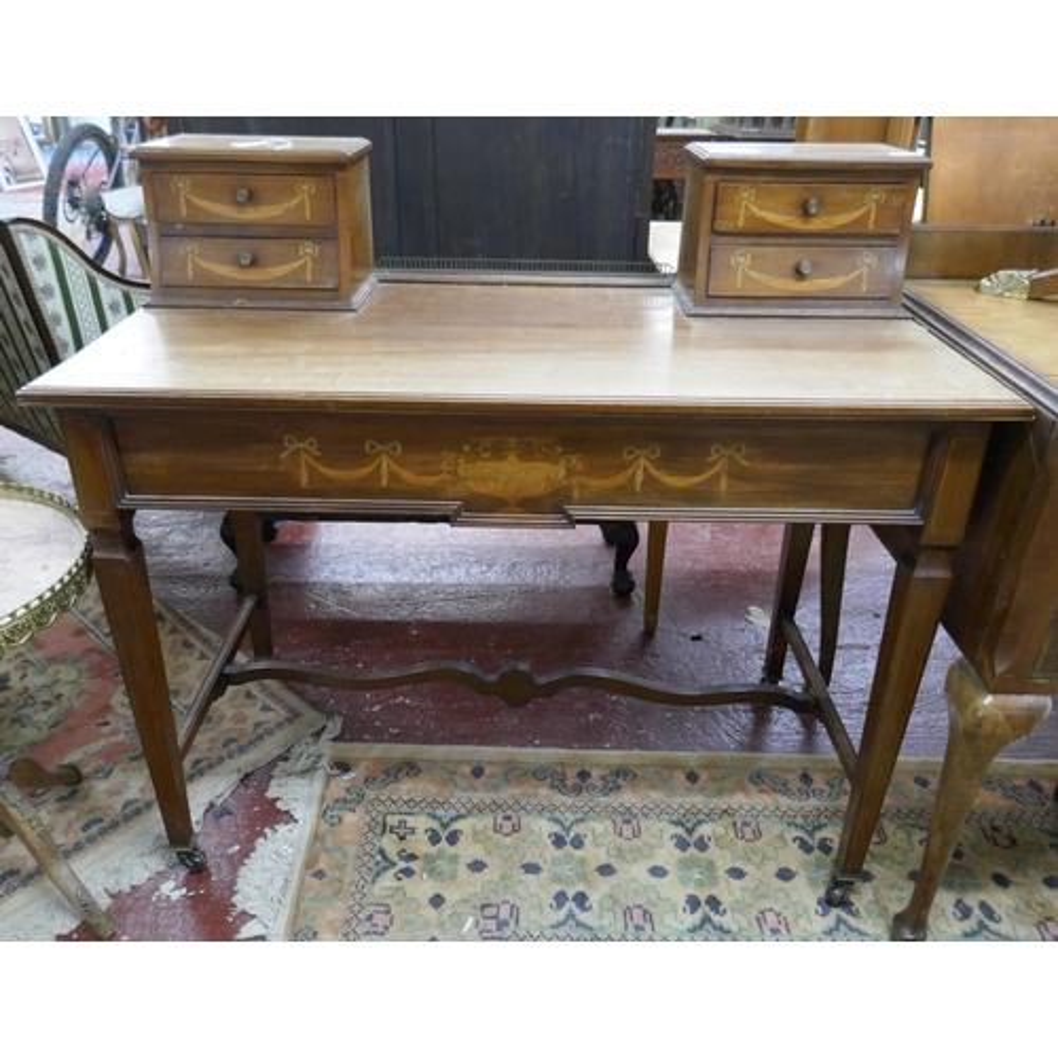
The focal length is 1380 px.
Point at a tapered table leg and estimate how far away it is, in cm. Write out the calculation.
Pixel: (891, 701)
Endpoints: (832, 904), (934, 549)
Apparent size = sqrt((934 - 832)^2 + (904 - 549)^2) = 369 px
Real size ≈ 42.9 cm
Depth = focal length * real size / apparent size = 1380 * 42.9 / 369 = 160.4 cm
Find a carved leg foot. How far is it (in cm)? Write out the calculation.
Pixel: (963, 777)
Endpoints: (904, 938), (995, 695)
Apparent size = sqrt((995 - 904)^2 + (938 - 695)^2) = 259 px
Real size ≈ 29.4 cm
Depth = focal length * real size / apparent size = 1380 * 29.4 / 259 = 156.6 cm
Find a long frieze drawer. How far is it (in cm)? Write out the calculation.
Pixel: (525, 462)
Endpoints: (119, 449), (925, 468)
Apparent size = sqrt((925 - 119)^2 + (468 - 449)^2) = 806 px
Real size ≈ 86.6 cm
Depth = focal length * real size / apparent size = 1380 * 86.6 / 806 = 148.3 cm
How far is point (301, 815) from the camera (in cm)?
188.4
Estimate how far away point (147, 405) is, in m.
1.414
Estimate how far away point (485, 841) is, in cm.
184.6
